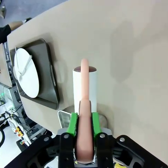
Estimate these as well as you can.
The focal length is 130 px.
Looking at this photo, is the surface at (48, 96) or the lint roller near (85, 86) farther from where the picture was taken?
surface at (48, 96)
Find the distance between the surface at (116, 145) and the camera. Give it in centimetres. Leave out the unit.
9.7
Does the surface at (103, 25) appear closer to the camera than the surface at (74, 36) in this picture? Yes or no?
yes
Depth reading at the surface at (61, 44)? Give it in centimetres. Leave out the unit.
39.8
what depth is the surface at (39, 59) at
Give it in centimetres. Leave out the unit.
50.5
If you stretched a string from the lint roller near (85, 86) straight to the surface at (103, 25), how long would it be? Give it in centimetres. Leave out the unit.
19.5
